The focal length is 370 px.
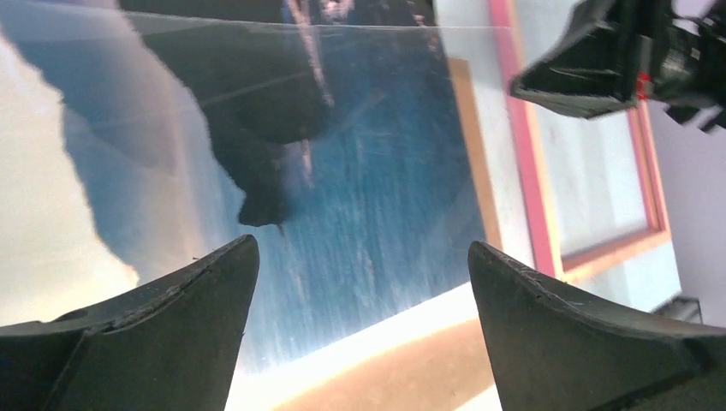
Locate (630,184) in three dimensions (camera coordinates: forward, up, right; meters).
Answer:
(0.547, 0.034, 0.399)

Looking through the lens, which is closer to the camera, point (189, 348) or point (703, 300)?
point (189, 348)

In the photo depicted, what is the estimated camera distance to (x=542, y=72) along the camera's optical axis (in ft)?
0.935

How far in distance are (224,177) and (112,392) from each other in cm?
17.1

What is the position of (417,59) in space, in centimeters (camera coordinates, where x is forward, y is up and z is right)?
(32.9, 13.2, 4.7)

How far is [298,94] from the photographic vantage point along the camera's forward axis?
0.851 feet

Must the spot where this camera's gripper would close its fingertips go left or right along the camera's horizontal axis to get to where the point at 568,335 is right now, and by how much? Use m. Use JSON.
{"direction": "right", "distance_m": 0.044}

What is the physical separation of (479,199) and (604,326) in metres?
0.293

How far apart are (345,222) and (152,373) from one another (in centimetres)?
19.4

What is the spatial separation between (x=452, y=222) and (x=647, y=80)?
0.181 meters

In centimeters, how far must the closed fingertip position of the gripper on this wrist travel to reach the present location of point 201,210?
11.6

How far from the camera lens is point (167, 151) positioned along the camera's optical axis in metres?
0.209

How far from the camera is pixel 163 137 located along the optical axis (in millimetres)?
208

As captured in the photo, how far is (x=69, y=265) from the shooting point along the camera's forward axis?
179 millimetres

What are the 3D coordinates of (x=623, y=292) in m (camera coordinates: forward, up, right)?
(0.495, -0.116, 0.352)

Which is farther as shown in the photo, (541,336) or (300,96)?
(300,96)

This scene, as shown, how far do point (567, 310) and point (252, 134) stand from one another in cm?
20.8

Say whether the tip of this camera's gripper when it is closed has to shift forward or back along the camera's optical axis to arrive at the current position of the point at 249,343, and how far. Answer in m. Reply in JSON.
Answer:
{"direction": "forward", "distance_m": 0.071}

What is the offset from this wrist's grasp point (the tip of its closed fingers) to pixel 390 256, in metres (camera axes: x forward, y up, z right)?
(0.137, -0.020, 0.022)

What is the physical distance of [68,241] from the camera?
7.07 inches

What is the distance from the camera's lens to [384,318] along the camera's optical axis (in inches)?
10.89

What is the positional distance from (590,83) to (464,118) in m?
0.106

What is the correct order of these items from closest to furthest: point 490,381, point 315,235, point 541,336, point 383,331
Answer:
point 541,336 < point 315,235 < point 383,331 < point 490,381

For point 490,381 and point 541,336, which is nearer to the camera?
point 541,336

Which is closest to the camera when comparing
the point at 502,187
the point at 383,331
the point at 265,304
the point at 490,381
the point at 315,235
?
the point at 265,304

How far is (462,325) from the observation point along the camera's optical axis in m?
0.320

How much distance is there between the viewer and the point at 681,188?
24.93 inches
